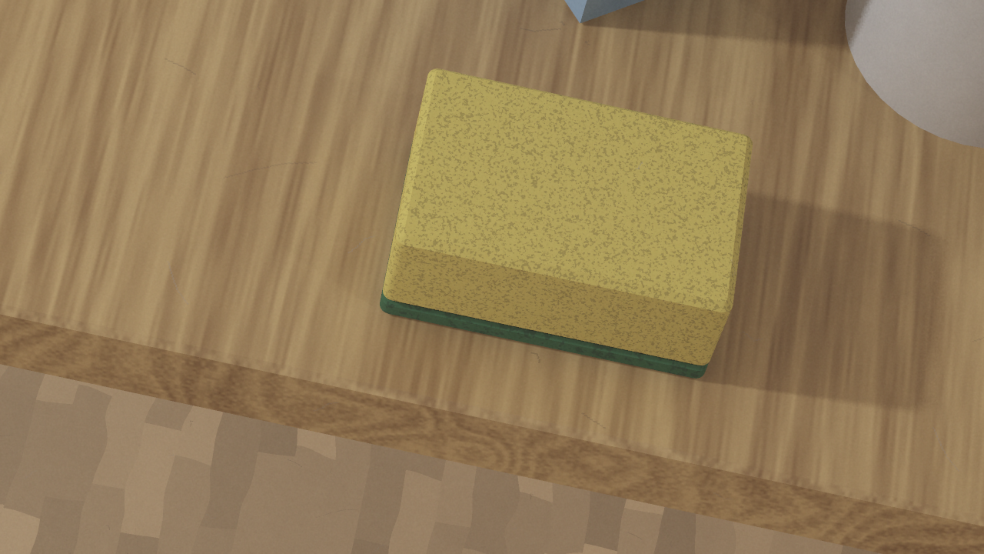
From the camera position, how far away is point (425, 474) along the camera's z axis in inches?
58.77

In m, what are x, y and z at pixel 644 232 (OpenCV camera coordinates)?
(0.041, -0.012, 0.806)

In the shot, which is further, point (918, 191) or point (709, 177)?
point (918, 191)

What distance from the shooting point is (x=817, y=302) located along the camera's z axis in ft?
2.79

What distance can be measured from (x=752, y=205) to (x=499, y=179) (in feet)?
0.30

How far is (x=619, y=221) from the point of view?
31.77 inches

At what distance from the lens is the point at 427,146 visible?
0.81 metres

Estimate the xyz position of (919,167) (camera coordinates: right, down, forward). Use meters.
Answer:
(0.125, -0.032, 0.880)

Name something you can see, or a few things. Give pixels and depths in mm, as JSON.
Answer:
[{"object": "sponge", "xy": [569, 224], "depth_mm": 804}]

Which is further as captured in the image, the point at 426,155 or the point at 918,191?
the point at 918,191

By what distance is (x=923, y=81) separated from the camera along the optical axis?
2.866 feet

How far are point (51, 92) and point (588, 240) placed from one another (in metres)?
0.16

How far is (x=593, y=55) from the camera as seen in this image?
884mm

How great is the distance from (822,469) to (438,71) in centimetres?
15.1

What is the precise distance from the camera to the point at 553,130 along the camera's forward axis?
82.0 cm

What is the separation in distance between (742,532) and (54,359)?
73.0cm

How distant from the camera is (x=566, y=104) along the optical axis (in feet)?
2.71
